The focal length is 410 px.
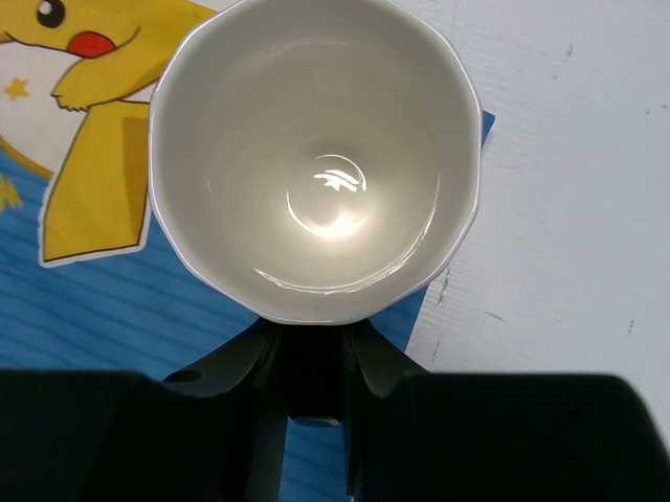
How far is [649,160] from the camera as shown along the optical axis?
0.773ft

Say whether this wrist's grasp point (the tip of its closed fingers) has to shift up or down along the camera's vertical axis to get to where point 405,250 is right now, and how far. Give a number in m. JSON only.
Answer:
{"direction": "up", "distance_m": 0.018}

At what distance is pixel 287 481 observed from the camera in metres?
0.085

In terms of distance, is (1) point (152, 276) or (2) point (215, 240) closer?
(2) point (215, 240)

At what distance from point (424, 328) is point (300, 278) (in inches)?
5.48

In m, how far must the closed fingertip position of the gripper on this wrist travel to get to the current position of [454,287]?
0.109

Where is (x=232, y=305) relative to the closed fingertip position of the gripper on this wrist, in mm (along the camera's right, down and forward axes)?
(-51, 11, 82)

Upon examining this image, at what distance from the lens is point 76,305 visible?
0.233 metres

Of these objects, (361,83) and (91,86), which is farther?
(91,86)

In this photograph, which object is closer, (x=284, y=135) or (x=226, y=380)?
(x=226, y=380)

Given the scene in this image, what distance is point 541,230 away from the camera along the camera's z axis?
0.233 metres

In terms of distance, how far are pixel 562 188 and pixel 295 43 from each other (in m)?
0.193

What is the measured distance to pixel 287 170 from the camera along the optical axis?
12.0 cm

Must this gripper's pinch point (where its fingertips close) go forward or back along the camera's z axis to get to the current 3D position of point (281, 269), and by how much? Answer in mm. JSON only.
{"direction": "back", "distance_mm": 42}

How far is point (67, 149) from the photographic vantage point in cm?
24.3

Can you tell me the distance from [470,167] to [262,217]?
5.6 centimetres

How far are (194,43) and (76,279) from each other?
0.190 m

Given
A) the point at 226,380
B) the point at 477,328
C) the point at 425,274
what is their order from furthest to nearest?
the point at 477,328 > the point at 425,274 > the point at 226,380

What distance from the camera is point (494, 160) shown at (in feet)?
0.780

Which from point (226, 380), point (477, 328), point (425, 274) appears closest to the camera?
point (226, 380)

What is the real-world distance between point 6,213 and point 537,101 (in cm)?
32.1

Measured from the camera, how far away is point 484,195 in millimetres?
236

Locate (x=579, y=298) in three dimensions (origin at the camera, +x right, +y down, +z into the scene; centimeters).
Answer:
(13.7, 2.3, 22.8)

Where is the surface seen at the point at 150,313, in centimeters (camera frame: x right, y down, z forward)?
(-10.5, 3.2, 23.1)

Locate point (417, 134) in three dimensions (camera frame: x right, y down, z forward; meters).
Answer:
(0.022, -0.033, 0.108)

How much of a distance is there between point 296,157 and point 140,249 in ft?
0.510

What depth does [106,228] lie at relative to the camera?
237 mm
